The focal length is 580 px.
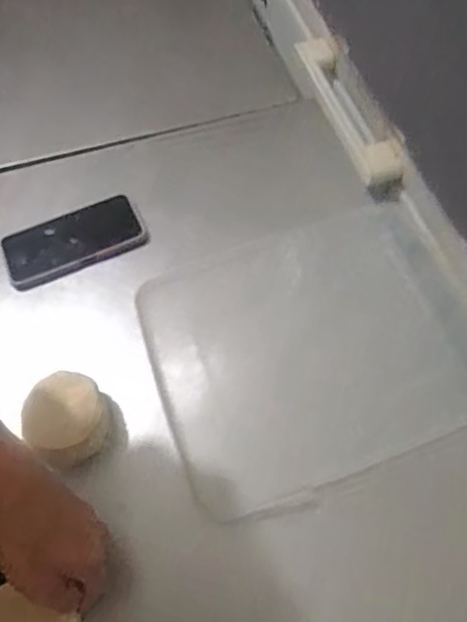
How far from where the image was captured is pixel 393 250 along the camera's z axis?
669 mm

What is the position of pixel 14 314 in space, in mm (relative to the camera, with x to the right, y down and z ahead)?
(-254, 3, 685)

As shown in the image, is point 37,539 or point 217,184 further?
point 217,184

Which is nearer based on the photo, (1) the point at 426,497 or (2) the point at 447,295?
(1) the point at 426,497

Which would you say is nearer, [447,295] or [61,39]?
[447,295]

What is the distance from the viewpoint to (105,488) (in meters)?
0.59

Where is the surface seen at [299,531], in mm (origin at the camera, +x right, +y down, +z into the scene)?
(63, 209, 562)

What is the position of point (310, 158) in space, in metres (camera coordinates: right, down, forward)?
(0.109, -0.215, 0.795)

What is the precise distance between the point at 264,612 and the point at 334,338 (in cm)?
27.8

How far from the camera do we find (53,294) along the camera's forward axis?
689 millimetres

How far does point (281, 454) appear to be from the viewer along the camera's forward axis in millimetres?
590

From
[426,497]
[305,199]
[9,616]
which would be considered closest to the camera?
[9,616]

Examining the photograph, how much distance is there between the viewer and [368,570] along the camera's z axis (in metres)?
0.56

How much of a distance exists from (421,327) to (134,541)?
370mm

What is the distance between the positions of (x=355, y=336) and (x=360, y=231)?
13.8cm

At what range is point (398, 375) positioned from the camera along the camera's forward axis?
616 mm

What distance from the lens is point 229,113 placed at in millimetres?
846

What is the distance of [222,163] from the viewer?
32.56 inches

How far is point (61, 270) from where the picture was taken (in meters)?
0.68

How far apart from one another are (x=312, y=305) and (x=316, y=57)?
1.360 ft

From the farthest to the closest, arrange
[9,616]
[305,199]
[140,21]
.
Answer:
[140,21] > [305,199] > [9,616]

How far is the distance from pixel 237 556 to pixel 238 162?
1.691 feet

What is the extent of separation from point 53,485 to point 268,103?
0.62 m
